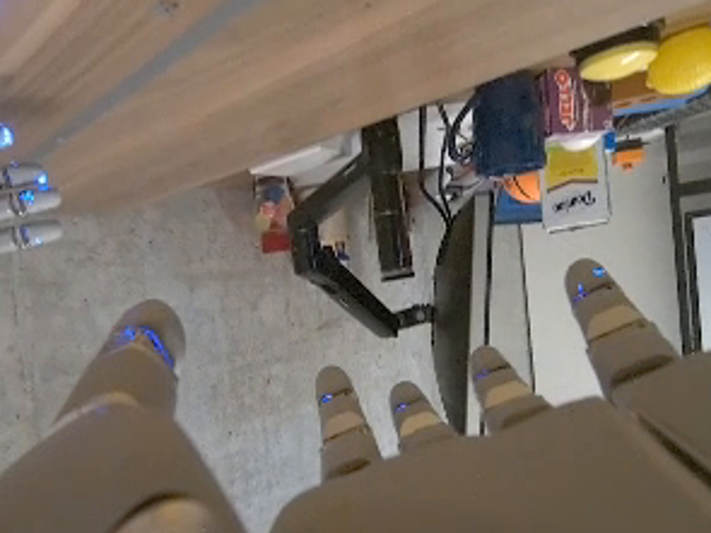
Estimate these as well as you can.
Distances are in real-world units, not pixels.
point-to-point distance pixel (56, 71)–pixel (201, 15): 0.11 m
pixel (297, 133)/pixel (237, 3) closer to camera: Pixel (237, 3)
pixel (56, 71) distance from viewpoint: 0.34 m
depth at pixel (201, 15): 0.30 m
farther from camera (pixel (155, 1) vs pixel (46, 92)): Pixel (46, 92)
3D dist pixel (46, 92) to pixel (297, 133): 0.24 m
